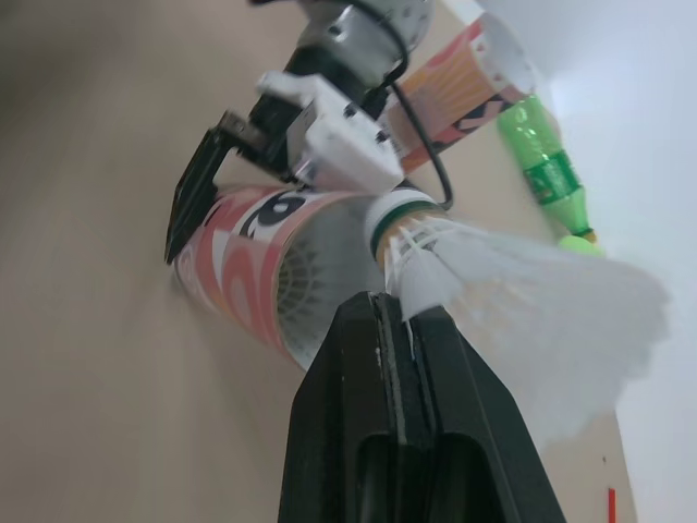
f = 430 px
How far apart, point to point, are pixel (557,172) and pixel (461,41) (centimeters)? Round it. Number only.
34
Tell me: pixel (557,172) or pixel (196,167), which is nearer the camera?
pixel (196,167)
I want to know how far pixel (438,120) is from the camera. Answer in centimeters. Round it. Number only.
32
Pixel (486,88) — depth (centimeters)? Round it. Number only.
29
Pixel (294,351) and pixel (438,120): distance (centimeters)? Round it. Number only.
24
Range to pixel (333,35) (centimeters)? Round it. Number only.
22
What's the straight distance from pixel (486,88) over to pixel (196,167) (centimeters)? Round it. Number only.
20
